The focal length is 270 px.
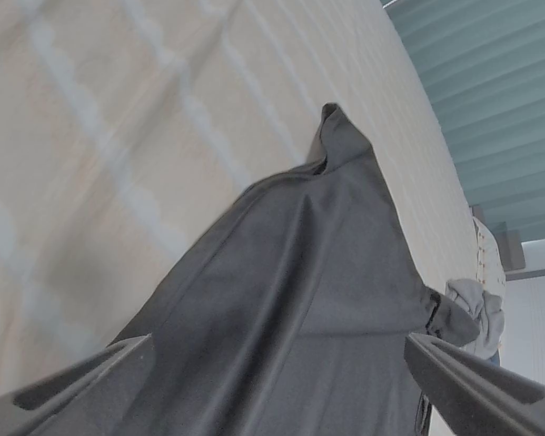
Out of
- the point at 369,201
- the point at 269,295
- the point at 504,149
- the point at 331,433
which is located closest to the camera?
the point at 269,295

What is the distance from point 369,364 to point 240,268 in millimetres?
214

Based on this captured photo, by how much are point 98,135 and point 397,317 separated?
1.266 ft

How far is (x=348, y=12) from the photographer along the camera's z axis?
1.636 ft

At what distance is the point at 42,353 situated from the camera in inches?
3.88

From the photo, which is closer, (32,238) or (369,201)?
(32,238)

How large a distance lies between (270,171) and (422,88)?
1100 millimetres

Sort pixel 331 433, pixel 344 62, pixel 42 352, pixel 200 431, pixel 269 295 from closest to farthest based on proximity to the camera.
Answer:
pixel 42 352 < pixel 200 431 < pixel 269 295 < pixel 331 433 < pixel 344 62

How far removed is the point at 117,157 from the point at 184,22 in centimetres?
13.3

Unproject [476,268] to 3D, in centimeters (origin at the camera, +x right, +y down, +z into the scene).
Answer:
(92.8, 23.7, 105.1)

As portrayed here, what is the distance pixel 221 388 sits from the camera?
154 mm

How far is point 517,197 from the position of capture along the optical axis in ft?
4.36

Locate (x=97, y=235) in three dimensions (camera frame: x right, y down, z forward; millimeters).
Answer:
(-91, 10, 128)

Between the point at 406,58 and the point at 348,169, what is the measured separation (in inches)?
36.88

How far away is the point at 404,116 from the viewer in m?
0.60

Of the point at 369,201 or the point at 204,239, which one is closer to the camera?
the point at 204,239

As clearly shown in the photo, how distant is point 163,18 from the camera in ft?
0.57

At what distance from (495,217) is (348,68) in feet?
5.73

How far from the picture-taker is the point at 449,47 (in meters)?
1.08

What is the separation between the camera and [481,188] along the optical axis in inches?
56.05

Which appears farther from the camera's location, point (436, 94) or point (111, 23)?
point (436, 94)

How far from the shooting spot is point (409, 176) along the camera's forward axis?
510 mm

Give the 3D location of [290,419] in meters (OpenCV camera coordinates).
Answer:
(0.014, 0.161, 0.188)
